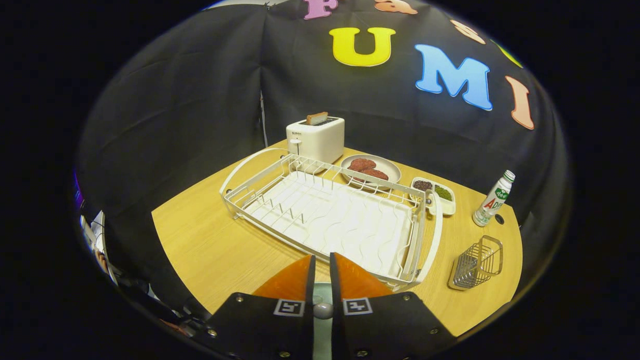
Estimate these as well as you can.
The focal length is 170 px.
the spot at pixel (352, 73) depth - 23.7 in
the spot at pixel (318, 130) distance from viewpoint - 17.6 in
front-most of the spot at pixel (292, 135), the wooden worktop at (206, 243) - the wooden worktop at (206, 243)
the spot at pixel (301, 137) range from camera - 17.6 in
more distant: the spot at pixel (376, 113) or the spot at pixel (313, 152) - the spot at pixel (376, 113)
